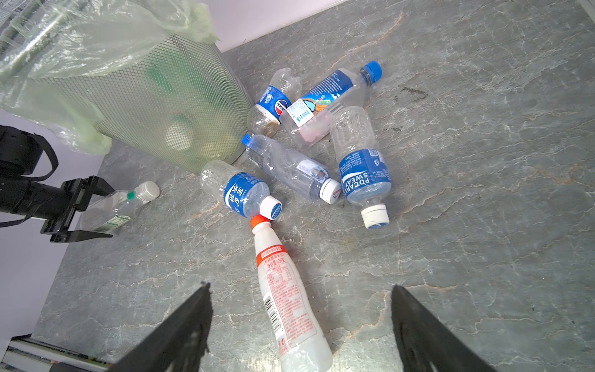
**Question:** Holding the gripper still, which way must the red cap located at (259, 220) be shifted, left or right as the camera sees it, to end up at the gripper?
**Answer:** right

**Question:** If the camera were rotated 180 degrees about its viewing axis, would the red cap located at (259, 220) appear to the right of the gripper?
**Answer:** yes

